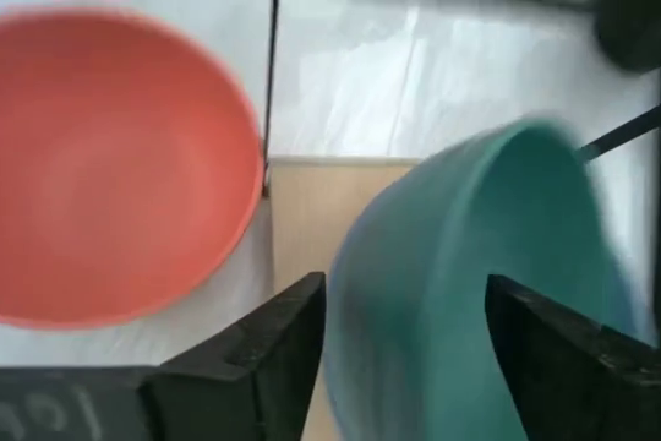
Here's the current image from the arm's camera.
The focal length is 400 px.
- the red bowl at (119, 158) in-plane TCP correction: left by 160 millimeters / up by 9 millimeters
- forward gap from the fingertips along the gripper's axis to the red bowl: 137 millimeters
